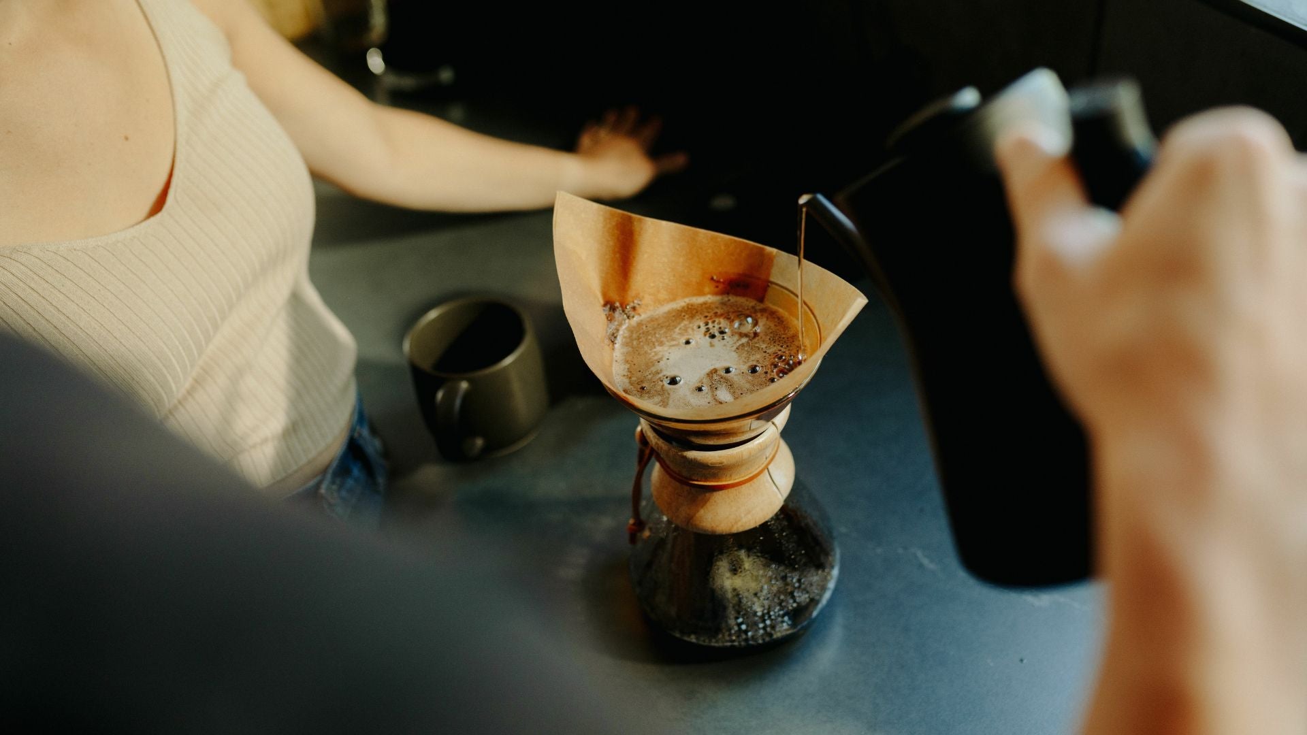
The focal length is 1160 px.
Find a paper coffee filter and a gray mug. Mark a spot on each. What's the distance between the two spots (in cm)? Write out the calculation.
Paper coffee filter: at (672, 273), depth: about 61.7 cm
Gray mug: at (477, 377), depth: about 69.7 cm
Gap in the image plane: about 12.8 cm
Depth gap = 69.7 - 61.7 = 8.0 cm
Straight-line distance = sqrt(gap in the image plane^2 + depth gap^2) = sqrt(12.8^2 + 8.0^2) = 15.1 cm
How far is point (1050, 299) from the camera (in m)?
0.365
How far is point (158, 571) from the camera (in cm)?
34.1
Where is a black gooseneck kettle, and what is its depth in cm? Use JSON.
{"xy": [980, 313], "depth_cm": 40.9}
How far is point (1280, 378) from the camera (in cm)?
33.8
